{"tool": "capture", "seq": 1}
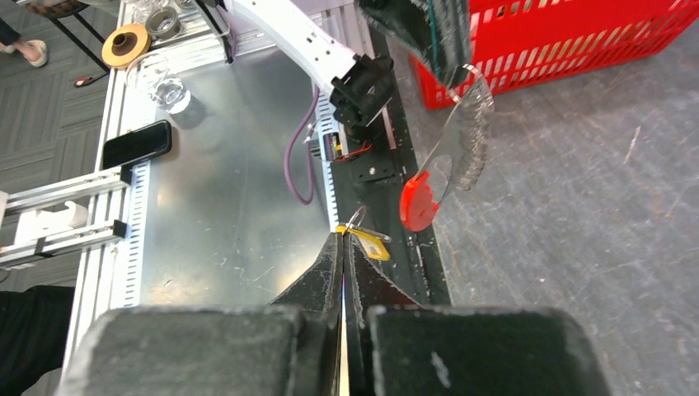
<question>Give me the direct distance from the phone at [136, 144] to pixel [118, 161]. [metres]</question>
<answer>Just about 0.047 m.</answer>
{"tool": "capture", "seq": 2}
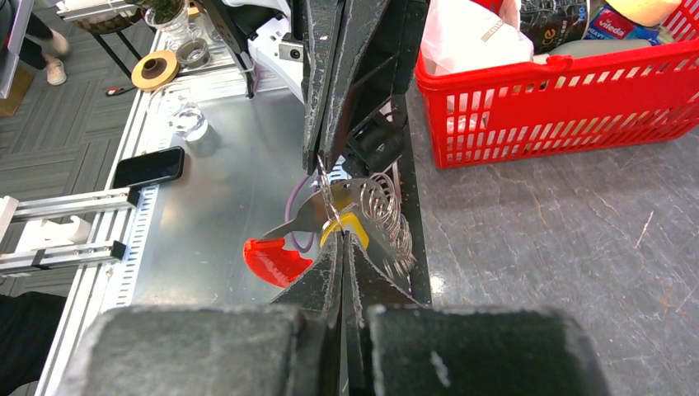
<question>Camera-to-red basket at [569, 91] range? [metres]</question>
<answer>0.421 m from the camera.</answer>
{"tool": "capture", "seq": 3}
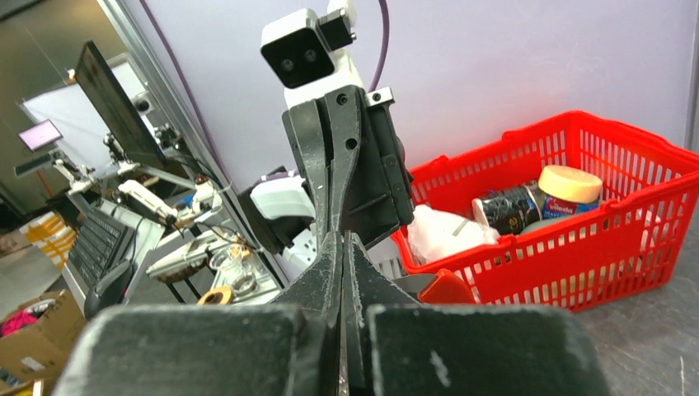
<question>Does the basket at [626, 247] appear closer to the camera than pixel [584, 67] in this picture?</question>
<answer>yes</answer>
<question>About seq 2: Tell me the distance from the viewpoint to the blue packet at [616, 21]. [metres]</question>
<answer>It's about 0.534 m away.</answer>
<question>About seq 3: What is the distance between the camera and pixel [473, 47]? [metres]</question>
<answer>0.687 m, roughly.</answer>
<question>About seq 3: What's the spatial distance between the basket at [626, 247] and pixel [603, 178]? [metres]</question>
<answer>I'd say 0.209 m.</answer>
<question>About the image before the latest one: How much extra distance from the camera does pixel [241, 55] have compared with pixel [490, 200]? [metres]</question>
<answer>Pixel [241, 55] is farther by 0.156 m.</answer>
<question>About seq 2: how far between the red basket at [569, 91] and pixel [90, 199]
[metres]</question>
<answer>approx 0.819 m</answer>
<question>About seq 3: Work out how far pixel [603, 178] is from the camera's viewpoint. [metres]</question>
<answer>It's about 0.693 m away.</answer>
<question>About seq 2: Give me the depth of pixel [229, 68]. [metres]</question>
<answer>Close to 0.822 m.</answer>
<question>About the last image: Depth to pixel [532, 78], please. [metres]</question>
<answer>0.720 m, roughly.</answer>
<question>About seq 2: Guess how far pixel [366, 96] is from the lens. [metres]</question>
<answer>Roughly 0.188 m from the viewpoint.</answer>
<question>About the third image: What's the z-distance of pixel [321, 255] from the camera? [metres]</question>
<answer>The depth is 0.117 m.</answer>
